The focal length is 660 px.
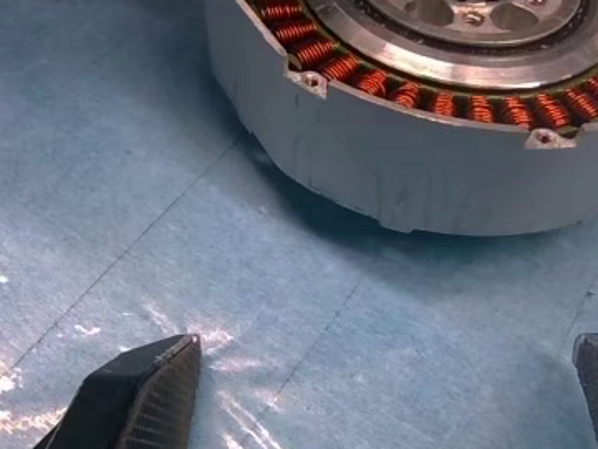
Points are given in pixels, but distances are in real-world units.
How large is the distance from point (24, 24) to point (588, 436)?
147 millimetres

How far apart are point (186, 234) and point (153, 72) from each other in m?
0.044

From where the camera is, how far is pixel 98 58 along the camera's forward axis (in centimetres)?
15.1

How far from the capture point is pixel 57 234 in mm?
123

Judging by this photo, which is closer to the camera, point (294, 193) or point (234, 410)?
point (234, 410)

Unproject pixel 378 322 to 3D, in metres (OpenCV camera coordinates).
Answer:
(0.014, 0.018, 0.116)

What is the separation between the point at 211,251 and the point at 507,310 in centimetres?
5.6

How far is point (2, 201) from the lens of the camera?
127 millimetres

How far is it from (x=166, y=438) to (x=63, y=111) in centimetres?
8.3

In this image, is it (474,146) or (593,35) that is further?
(593,35)

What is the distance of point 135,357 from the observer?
0.090 m

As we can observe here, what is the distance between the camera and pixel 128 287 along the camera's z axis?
4.62 inches

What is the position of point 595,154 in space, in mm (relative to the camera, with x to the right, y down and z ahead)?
(48, -11, 105)

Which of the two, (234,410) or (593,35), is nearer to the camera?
(234,410)

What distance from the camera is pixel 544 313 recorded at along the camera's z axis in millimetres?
119

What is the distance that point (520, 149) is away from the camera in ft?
0.333

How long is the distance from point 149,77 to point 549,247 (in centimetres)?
9.2

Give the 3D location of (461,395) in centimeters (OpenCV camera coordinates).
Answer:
(2.8, 2.9, 10.8)

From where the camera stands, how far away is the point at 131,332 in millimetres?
112

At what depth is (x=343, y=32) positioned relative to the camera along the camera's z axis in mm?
122

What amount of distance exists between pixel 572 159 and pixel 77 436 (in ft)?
0.272
